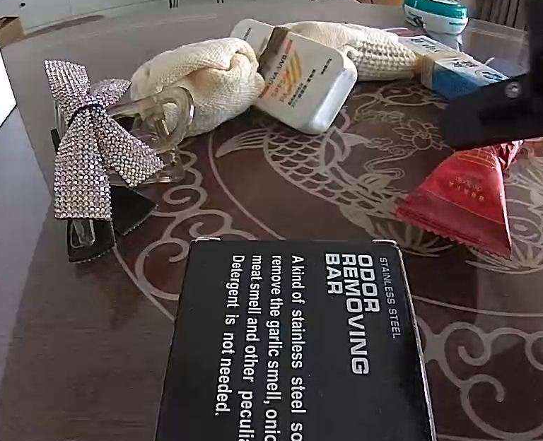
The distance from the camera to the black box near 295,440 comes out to 7.7 cm.
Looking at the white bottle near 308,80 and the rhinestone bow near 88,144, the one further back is the white bottle.
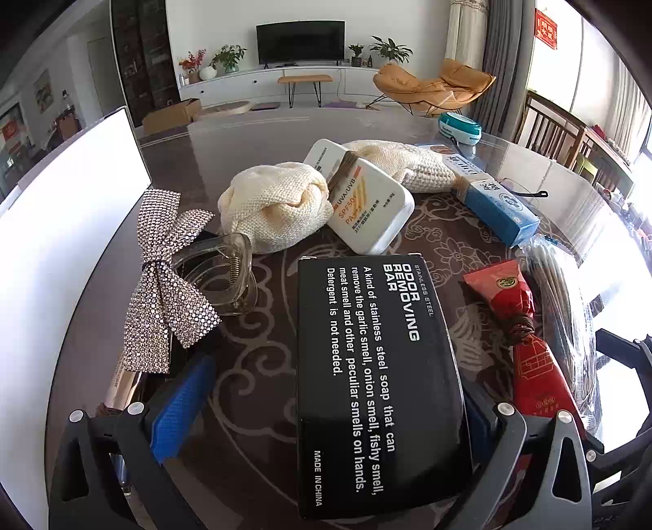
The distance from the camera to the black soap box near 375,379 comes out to 7.6 cm.
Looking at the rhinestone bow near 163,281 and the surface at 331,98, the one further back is the surface at 331,98.
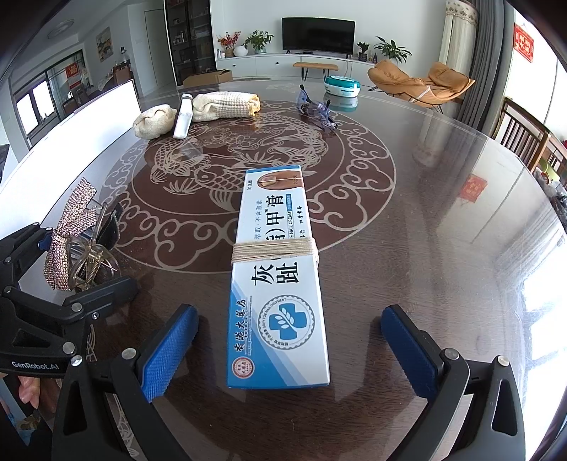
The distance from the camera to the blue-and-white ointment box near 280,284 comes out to 9.6 cm.
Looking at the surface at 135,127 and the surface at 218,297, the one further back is the surface at 135,127.
